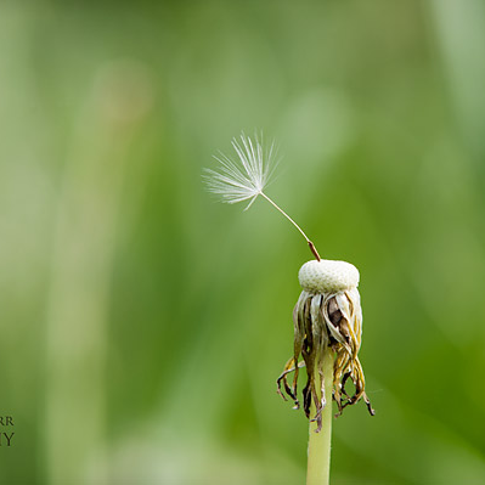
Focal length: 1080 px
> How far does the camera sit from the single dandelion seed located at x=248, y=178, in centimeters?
approximately 13 cm
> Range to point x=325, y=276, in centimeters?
approximately 10 cm
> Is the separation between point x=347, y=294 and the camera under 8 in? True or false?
true
